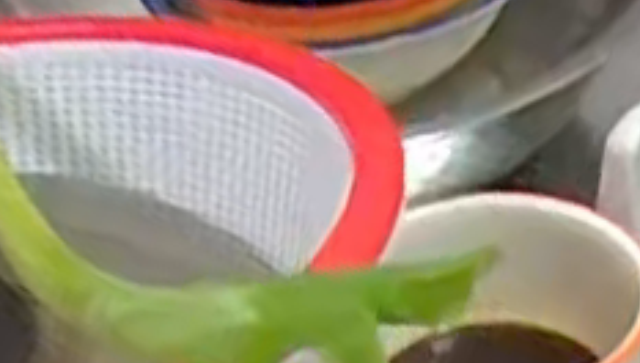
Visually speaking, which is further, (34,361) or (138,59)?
(138,59)

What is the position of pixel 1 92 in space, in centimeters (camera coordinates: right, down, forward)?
(-10.4, -2.9, 51.6)

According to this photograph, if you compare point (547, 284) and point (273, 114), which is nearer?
point (273, 114)

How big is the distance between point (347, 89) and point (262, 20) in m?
0.24

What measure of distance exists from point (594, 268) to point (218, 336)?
0.26 m

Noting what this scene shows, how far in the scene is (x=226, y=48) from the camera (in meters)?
0.48

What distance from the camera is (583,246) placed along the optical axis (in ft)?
1.72

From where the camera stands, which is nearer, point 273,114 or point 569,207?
point 273,114

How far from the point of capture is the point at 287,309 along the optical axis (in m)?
0.28

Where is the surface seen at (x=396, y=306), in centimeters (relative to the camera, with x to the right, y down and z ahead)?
(1.4, 2.2, 27.4)

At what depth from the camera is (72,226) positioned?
0.51 meters

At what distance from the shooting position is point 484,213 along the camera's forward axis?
0.53 meters

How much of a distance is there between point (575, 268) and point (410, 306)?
0.869ft

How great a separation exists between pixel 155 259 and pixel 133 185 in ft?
0.08

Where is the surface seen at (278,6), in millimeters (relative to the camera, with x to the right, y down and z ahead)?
(-18, -75, 663)

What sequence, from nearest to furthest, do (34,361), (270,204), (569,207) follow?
(34,361)
(270,204)
(569,207)

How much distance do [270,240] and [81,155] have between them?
0.08m

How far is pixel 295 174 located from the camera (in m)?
0.46

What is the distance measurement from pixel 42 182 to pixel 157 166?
0.04 meters

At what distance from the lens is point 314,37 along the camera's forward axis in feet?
2.16

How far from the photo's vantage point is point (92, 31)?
50.2 cm

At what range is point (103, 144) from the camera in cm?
50.7

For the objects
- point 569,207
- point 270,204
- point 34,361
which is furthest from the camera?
point 569,207
